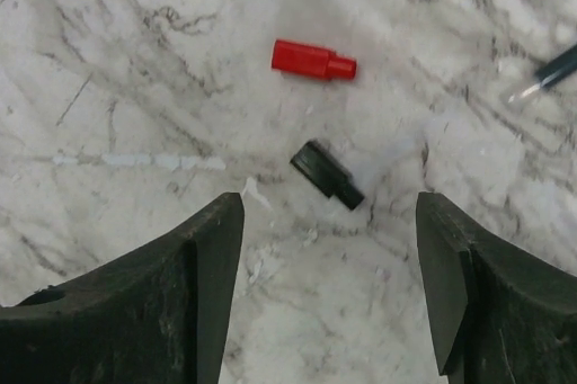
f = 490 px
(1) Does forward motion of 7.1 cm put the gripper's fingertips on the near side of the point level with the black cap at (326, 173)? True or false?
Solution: false
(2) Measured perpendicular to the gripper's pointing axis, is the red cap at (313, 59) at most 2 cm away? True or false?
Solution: true
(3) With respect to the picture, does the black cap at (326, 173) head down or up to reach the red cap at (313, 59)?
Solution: up
